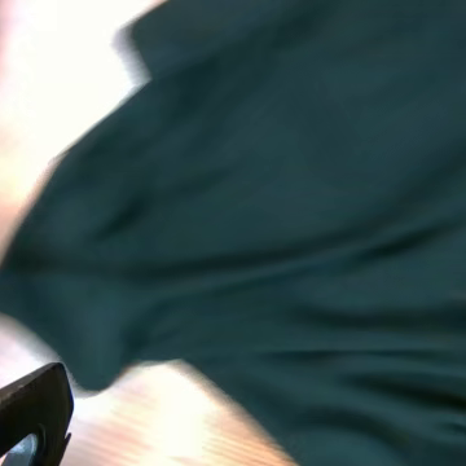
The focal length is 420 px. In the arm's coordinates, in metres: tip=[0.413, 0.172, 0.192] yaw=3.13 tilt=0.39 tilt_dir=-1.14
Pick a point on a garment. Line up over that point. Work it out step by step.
Garment: pixel (376, 209)
Where the gripper would land: (331, 260)
Offset right in the picture: about 0.030 m
Offset up in the picture: about 0.036 m
Picture right, in the arm's axes = (cos(yaw), sin(yaw)) = (cos(3.13), sin(3.13)) = (-1.000, 0.012)
Picture up, in the arm's axes = (-sin(yaw), cos(yaw)) = (-0.012, -1.000)
Move = offset right * picture right + offset up * picture up = 0.030 * (-1.000, 0.012) + 0.036 * (-0.012, -1.000) = (-0.030, -0.036) m
Target = tip + move = (0.413, 0.172) + (-0.030, -0.036) = (0.383, 0.136) m
Length of the move = sqrt((-0.030)^2 + (-0.036)^2) = 0.047 m
Lined up to begin with (within 0.02 m)? 0.047 >= 0.02, so no
